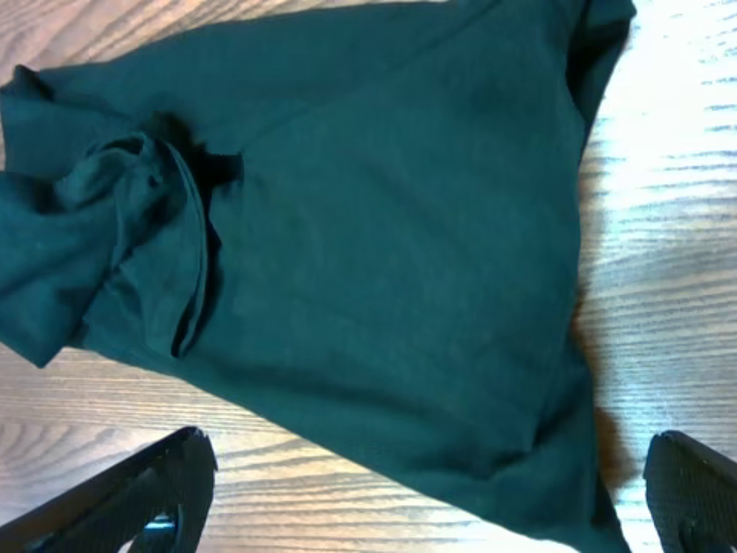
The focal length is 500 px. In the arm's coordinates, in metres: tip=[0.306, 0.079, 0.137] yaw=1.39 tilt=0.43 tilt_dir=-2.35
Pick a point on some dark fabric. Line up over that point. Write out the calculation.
Dark fabric: at (274, 220)
Where the gripper would land: (541, 295)
Error right in the picture ≈ -0.145 m
Error up in the picture ≈ 0.028 m
Picture right, in the arm's axes = (cos(yaw), sin(yaw)) = (cos(1.39), sin(1.39)) = (0.180, 0.984)
Picture up, in the arm's axes = (-sin(yaw), cos(yaw)) = (-0.984, 0.180)
Move = error right × picture right + error up × picture up = -0.145 × (0.180, 0.984) + 0.028 × (-0.984, 0.180) = (-0.054, -0.138) m
Target = tip + move = (0.306, 0.079) + (-0.054, -0.138) = (0.252, -0.059) m
Length of the move = √((-0.054)² + (-0.138)²) = 0.148 m
Lined up to begin with (within 0.02 m)? 0.148 ≥ 0.02, so no
